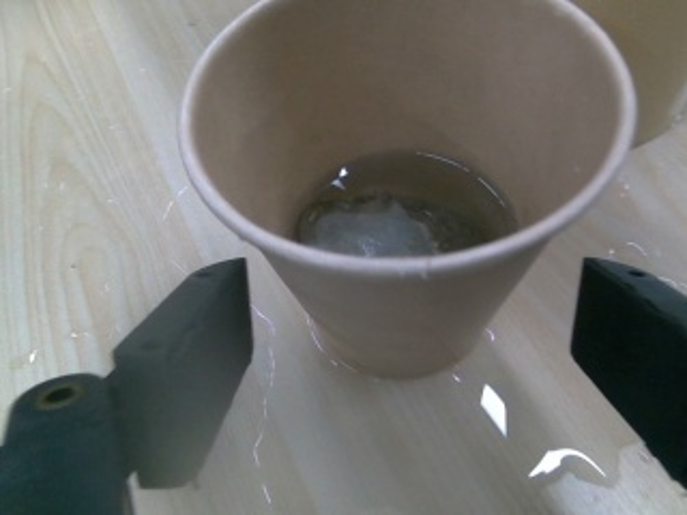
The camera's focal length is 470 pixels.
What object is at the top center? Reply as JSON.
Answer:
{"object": "paper cup"}
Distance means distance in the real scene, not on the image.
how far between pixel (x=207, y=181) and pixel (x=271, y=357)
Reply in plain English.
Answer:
Pixel (x=271, y=357) lies at a distance from pixel (x=207, y=181) of about 8 cm.
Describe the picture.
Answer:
A paper cup holding some liquid and a pale, translucent lump stands on a wet, light wood-grain surface between two dark gripper fingers, with part of another similar object behind it.
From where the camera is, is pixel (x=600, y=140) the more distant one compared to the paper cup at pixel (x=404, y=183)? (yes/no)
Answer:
no
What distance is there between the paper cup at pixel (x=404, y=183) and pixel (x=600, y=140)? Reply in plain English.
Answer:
As the crow flies, the paper cup at pixel (x=404, y=183) to pixel (x=600, y=140) is 5 cm.
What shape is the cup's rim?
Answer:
Round
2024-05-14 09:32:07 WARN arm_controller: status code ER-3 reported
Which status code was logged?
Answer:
ER-3
